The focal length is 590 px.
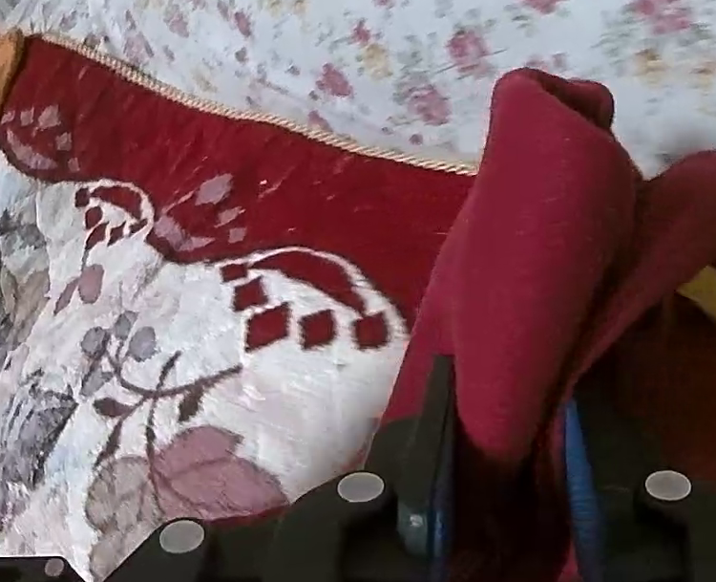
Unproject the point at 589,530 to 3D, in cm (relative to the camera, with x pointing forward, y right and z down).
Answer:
(7.4, 3.1, 3.5)

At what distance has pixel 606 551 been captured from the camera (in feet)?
0.226

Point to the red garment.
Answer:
(543,235)

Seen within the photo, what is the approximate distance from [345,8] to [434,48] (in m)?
0.070

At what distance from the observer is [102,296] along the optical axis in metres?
0.412

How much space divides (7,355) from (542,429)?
1.689ft

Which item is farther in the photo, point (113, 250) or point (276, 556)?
point (113, 250)

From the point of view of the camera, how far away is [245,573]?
78 millimetres

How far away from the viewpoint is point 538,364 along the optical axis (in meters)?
0.095

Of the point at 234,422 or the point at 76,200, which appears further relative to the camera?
the point at 76,200

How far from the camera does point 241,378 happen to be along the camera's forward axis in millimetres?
323

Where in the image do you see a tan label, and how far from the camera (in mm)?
(714,297), 226 mm

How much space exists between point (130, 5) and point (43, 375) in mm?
343

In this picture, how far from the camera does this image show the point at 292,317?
1.092ft

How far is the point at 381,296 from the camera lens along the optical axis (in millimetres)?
322

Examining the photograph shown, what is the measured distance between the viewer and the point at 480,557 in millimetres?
100

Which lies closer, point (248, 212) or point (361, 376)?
point (361, 376)

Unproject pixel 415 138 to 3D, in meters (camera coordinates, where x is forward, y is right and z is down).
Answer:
(0.364, 0.035, -0.097)

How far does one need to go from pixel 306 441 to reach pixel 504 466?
0.661 feet
